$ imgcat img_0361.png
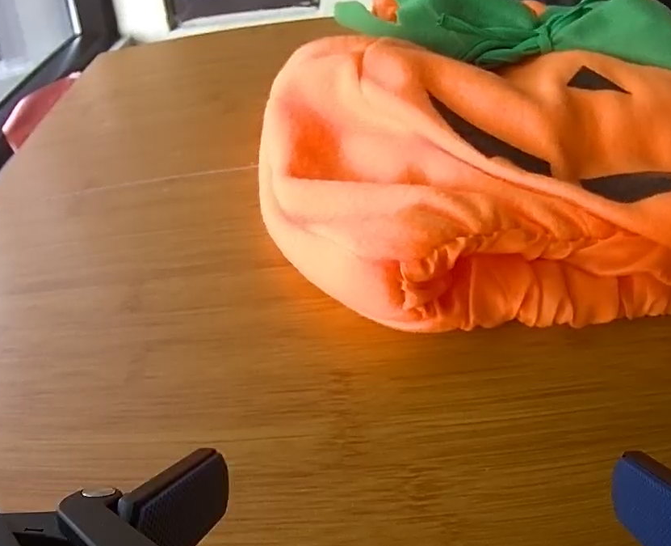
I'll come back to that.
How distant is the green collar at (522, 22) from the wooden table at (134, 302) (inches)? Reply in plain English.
The distance separating the wooden table at (134, 302) and the green collar at (522, 22) is roughly 13.1 inches.

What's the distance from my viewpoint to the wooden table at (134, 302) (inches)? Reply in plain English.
The distance from the camera to the wooden table at (134, 302) is 11.3 inches.

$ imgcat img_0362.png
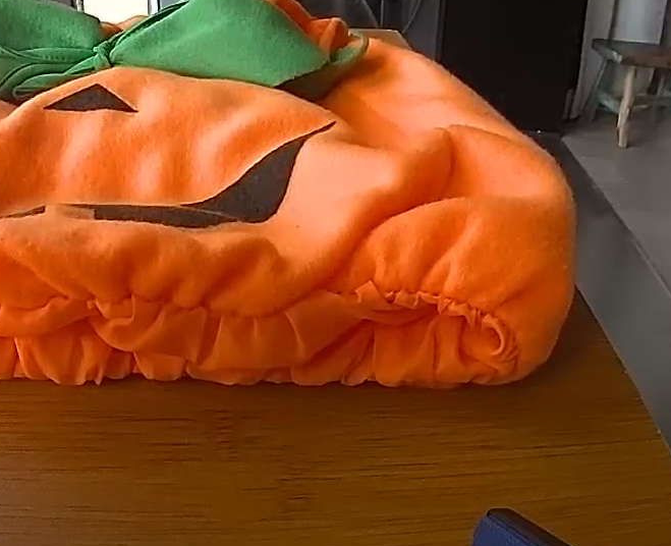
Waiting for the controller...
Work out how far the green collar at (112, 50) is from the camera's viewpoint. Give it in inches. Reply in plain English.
The distance from the camera to the green collar at (112, 50) is 16.5 inches.

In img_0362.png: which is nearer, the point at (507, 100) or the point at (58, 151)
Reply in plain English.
In the comparison between the point at (507, 100) and the point at (58, 151), the closer to the camera is the point at (58, 151).

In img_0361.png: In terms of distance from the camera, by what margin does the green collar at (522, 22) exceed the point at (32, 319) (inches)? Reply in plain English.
Compared with the point at (32, 319), the green collar at (522, 22) is farther from the lens by 5.0 inches.

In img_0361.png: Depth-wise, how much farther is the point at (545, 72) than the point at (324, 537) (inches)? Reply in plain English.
Measured from the camera, the point at (545, 72) sits behind the point at (324, 537) by 6.4 inches.

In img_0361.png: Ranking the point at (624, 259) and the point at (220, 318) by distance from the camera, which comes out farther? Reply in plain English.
Of the two, the point at (624, 259) and the point at (220, 318), the farther is the point at (220, 318).

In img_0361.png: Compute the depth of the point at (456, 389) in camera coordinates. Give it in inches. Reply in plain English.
The depth of the point at (456, 389) is 8.9 inches.

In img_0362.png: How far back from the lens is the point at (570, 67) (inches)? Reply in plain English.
From the lens, the point at (570, 67) is about 71.4 inches away.

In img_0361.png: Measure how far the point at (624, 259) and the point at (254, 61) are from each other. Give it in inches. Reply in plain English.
The distance of the point at (624, 259) from the point at (254, 61) is about 14.7 inches.

